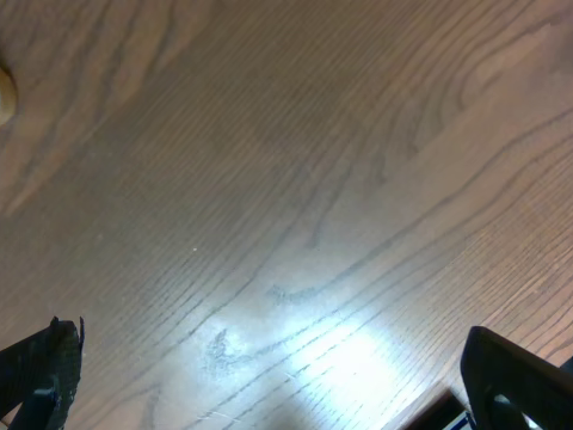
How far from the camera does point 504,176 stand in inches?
13.24

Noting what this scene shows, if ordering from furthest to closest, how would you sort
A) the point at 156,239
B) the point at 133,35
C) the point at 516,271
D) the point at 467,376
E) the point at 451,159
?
the point at 516,271
the point at 451,159
the point at 156,239
the point at 133,35
the point at 467,376

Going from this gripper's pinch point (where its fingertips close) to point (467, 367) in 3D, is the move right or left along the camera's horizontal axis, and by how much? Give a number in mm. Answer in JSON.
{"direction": "right", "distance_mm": 48}

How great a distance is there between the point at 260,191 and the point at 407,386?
0.232 m

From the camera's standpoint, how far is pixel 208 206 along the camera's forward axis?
0.298 m

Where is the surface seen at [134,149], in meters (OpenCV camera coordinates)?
(-0.112, -0.048, 0.280)

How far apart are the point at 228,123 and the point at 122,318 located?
17.6 centimetres

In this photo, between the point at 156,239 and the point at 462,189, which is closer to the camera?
the point at 156,239

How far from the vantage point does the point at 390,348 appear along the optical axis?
0.354m

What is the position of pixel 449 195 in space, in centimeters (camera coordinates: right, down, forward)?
(13.7, -1.7, 33.1)

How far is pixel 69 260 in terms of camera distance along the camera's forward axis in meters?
0.289

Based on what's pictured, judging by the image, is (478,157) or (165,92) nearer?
(165,92)

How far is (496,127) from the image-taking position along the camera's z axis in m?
0.325

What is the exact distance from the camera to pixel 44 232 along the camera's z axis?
0.921ft

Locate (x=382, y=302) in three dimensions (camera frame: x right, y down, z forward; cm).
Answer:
(8.3, 7.7, 34.2)

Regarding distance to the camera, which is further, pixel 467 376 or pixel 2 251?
pixel 2 251

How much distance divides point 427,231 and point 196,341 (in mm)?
216

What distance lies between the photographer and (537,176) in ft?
1.122

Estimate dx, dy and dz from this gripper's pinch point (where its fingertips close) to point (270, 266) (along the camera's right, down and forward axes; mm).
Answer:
(-9, 8, 222)

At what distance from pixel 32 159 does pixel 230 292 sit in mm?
178

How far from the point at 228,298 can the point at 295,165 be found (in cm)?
12.1

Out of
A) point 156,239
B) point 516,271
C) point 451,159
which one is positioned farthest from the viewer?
point 516,271

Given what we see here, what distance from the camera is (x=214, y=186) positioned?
0.296 m

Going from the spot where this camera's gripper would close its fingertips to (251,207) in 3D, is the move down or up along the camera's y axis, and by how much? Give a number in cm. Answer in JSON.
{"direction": "up", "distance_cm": 4.0}

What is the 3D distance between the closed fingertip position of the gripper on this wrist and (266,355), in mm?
255

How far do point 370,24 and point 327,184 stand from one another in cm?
12.3

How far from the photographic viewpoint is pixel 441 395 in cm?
37.5
